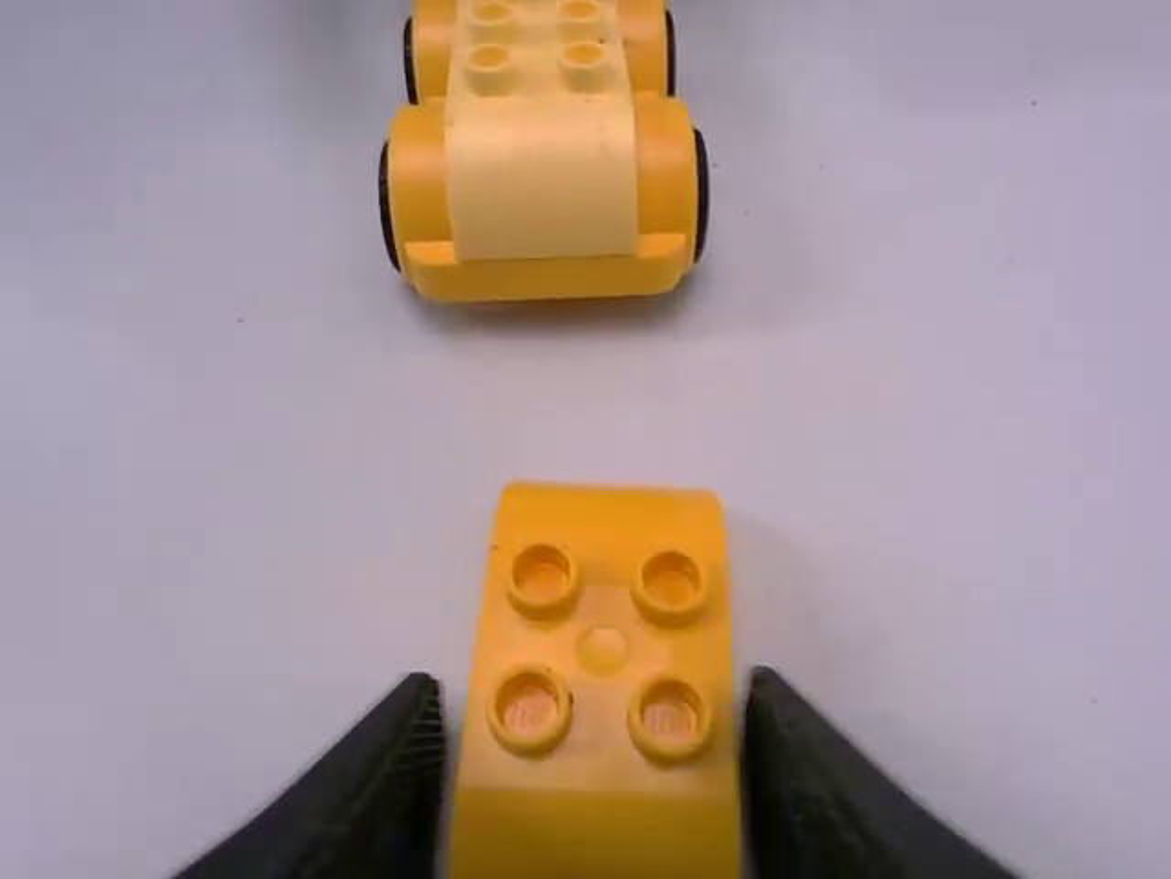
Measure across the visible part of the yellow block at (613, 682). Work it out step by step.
Actual span ~ 3.2 cm
Edge pixels: (471, 682), (734, 682)
Span in the image = 734 - 471 = 263 px
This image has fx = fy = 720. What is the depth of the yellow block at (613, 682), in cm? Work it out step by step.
Distance from the camera = focal length * actual span / span in the image = 720 * 3.2 / 263 = 8.8 cm
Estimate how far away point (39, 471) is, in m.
0.128
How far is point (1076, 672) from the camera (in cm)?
10.7
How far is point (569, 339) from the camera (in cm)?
14.4
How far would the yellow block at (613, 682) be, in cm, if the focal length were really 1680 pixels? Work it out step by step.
Distance from the camera = focal length * actual span / span in the image = 1680 * 3.2 / 263 = 20.4 cm
